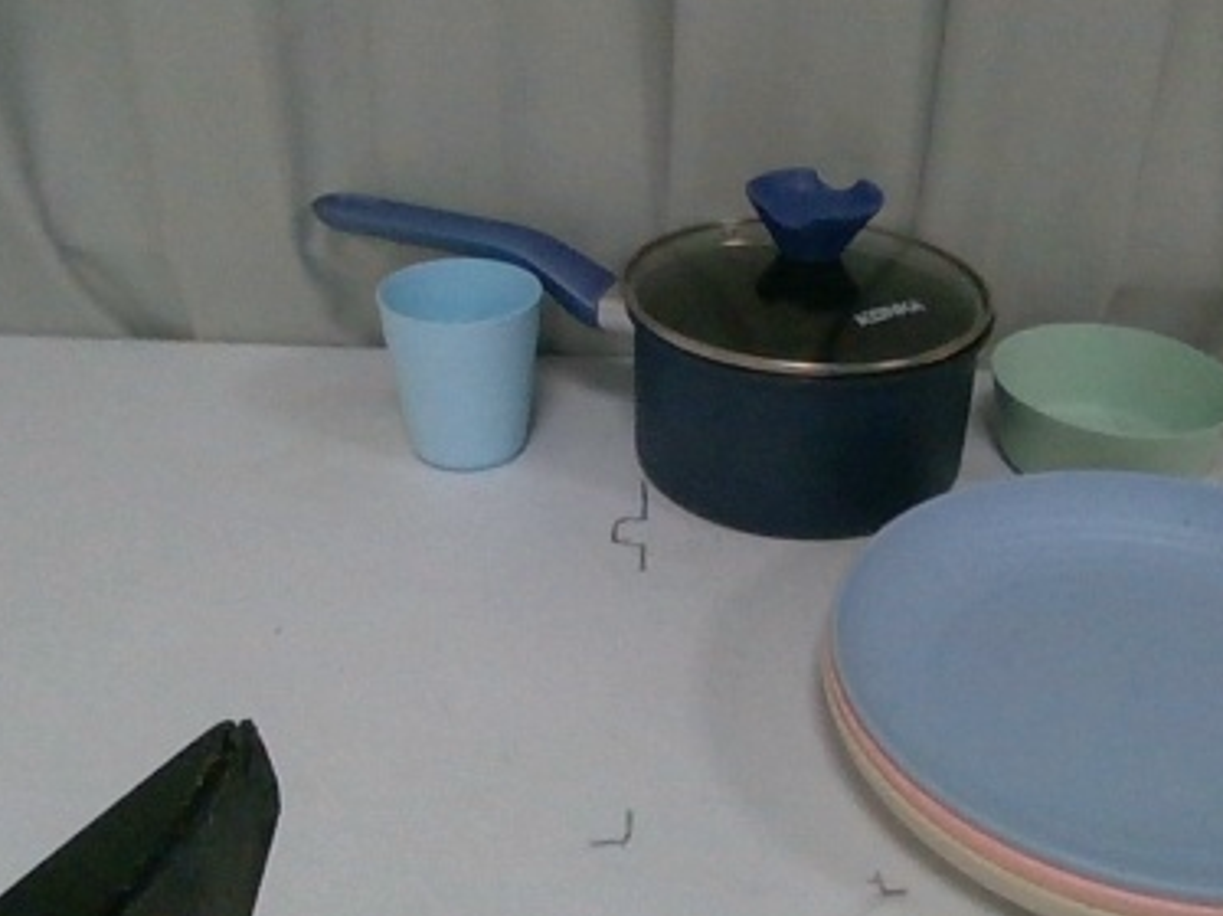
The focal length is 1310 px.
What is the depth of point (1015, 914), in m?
0.403
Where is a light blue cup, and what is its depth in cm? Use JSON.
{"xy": [456, 312], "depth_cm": 63.7}
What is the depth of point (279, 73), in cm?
63.2
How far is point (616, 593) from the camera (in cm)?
54.8
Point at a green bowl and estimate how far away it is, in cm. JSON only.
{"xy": [1090, 394], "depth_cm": 67.9}
